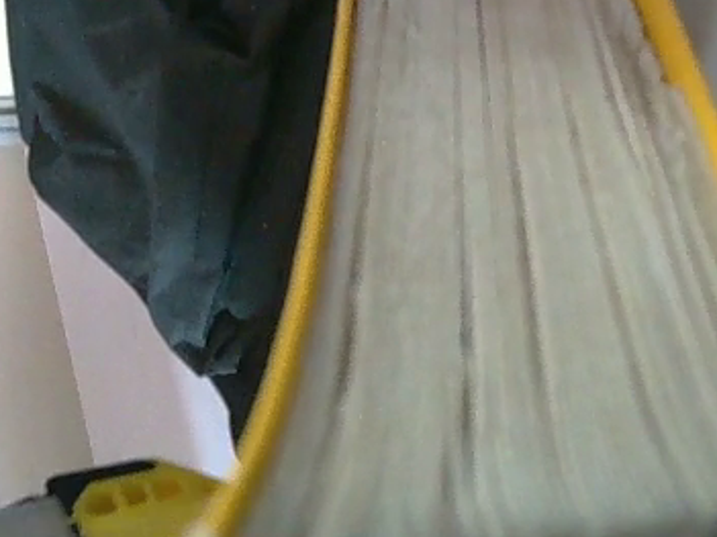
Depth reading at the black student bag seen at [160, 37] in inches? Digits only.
12.8
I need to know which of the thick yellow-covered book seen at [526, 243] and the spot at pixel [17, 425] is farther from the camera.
spot at pixel [17, 425]
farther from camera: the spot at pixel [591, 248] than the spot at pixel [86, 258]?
No
